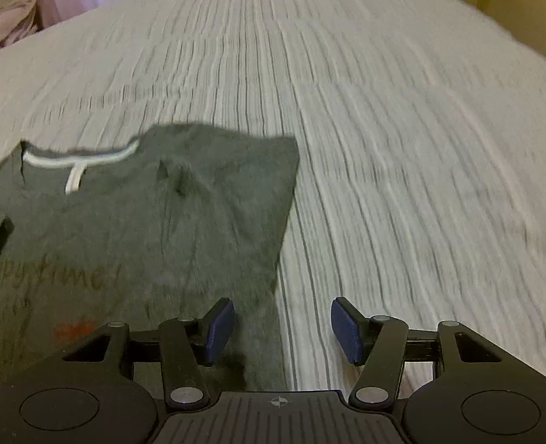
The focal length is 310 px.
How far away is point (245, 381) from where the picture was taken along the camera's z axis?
0.123 m

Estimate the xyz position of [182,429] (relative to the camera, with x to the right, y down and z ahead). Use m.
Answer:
(-0.016, 0.036, 0.044)

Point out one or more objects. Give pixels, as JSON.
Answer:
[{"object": "striped bed", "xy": [406, 125]}]

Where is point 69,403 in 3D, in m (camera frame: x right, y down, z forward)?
(-0.040, 0.036, 0.045)

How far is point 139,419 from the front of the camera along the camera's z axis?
0.045 metres

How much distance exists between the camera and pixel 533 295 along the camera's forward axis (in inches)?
5.56

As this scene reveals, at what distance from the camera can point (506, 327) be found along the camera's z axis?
0.134 metres

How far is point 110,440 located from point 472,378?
0.074m

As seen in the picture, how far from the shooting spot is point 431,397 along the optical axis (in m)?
0.050

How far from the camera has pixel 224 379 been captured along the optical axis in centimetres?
12.4

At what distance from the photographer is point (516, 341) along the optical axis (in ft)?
0.420

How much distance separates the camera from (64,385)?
0.049 m

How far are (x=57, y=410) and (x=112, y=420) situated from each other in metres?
0.013
